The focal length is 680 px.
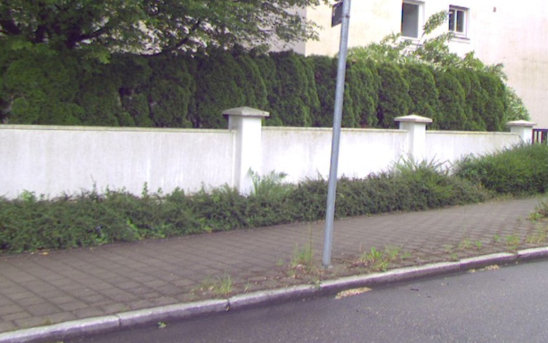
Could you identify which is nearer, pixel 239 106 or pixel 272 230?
pixel 272 230

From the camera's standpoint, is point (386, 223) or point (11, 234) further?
point (386, 223)

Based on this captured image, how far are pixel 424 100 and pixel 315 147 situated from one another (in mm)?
3317

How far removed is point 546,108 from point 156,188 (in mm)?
18025

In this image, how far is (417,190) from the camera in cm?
1110

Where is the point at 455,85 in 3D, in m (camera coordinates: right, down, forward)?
(3.69, -1.68, 13.50)

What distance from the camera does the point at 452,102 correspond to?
13403mm

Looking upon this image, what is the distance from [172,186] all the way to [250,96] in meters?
1.89

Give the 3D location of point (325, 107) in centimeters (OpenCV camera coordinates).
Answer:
(87, -104, 1138)

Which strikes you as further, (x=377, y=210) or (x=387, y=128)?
(x=387, y=128)

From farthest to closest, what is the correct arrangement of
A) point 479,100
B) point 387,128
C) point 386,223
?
point 479,100, point 387,128, point 386,223

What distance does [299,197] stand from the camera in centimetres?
975

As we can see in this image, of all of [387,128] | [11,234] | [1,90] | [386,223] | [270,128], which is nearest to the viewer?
[11,234]

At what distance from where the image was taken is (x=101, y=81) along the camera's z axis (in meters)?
8.69

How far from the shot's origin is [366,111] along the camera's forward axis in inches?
469

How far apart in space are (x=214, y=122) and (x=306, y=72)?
2.11m

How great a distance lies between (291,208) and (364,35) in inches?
412

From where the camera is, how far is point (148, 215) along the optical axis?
27.3 ft

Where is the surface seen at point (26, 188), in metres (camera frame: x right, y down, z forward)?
(-2.80, 0.18, 7.86)

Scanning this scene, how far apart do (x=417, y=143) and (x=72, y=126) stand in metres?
6.43

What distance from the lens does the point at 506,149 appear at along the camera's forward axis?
13.5m

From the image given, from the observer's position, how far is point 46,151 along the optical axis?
7.95 metres

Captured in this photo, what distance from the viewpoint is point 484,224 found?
8.92 metres
